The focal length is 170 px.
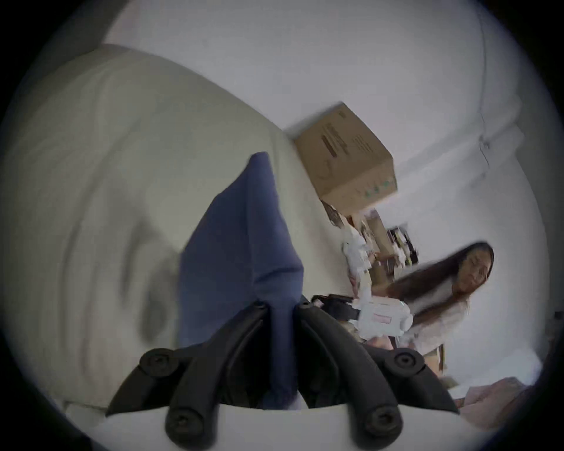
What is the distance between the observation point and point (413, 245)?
258.9 cm

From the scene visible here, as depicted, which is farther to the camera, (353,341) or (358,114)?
(358,114)

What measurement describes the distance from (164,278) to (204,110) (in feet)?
1.918

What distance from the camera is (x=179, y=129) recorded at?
0.353 metres

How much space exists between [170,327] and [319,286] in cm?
46.2

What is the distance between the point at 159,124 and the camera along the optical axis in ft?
0.990

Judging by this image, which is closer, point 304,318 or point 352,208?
point 304,318

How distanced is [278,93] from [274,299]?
1.127 metres

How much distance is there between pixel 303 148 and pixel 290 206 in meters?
0.725

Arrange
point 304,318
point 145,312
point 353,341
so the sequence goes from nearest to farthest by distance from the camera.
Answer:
point 353,341 → point 304,318 → point 145,312

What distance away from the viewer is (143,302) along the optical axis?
0.164 metres

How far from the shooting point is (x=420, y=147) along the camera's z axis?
1333 mm

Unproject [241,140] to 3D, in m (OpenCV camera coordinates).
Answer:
(-0.158, -0.332, 0.580)

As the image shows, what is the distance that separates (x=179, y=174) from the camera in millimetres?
306

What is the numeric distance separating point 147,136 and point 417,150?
2251 millimetres

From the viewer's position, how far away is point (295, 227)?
588 mm

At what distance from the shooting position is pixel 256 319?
3.01 inches

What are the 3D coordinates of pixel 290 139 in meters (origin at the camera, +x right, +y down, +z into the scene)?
(0.060, -0.666, 1.175)

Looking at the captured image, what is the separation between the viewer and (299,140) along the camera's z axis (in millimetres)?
1192

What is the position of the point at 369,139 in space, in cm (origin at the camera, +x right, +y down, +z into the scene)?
(52.5, -51.9, 83.0)

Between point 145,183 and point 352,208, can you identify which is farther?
point 352,208

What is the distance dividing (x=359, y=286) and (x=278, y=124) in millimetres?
1181

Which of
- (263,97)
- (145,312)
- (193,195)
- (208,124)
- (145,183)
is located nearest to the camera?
(145,312)
